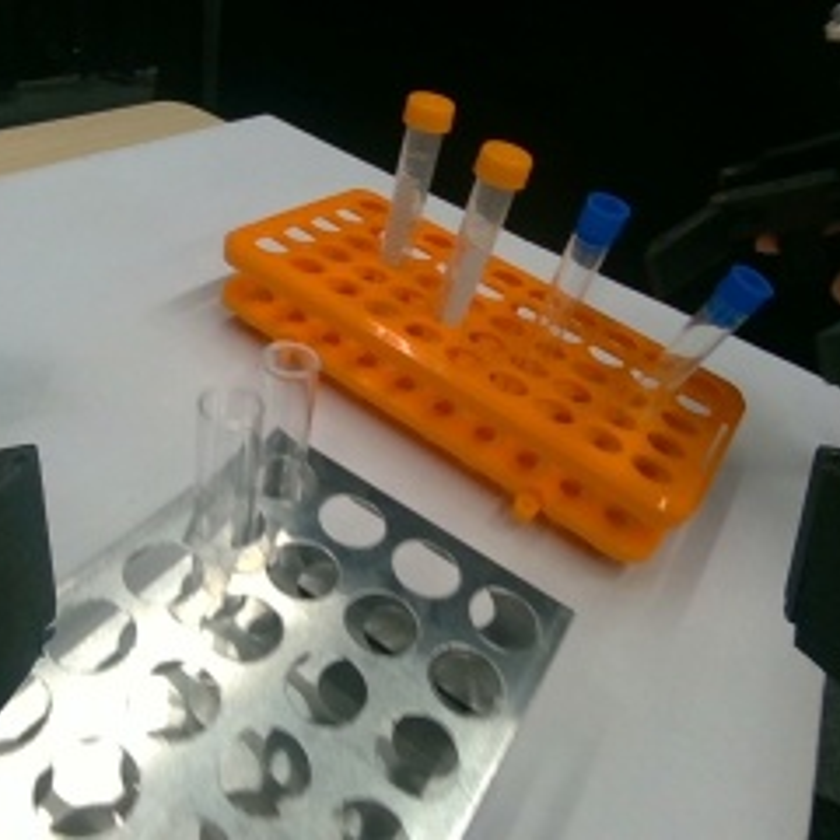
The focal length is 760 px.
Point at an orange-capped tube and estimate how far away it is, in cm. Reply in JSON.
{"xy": [502, 166], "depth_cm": 29.6}
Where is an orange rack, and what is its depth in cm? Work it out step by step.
Pixel: (526, 400)
Edge pixels: (229, 236), (703, 492)
Size in pixels = sqrt((703 - 229)^2 + (492 - 236)^2) = 539 px
True size: about 23.9 cm
Depth = focal length * true size / size in pixels = 760 * 23.9 / 539 = 33.7 cm
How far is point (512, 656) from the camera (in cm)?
18.6
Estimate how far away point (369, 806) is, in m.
0.15
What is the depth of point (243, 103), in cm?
144.2
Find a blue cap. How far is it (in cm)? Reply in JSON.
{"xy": [603, 211], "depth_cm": 28.0}
